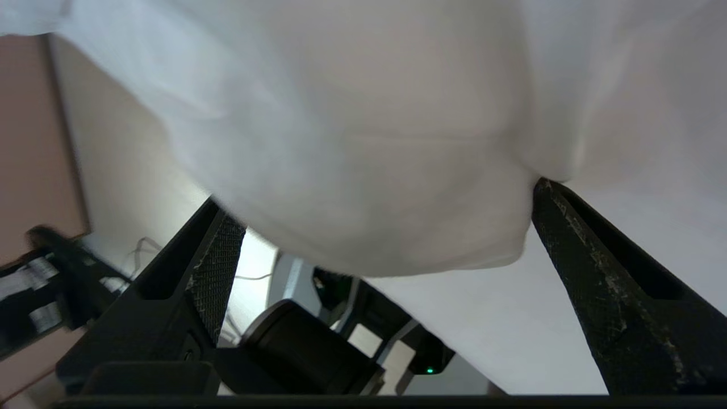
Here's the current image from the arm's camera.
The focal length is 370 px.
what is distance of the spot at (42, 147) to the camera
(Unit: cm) 175.7
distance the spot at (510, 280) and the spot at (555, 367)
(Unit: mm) 54
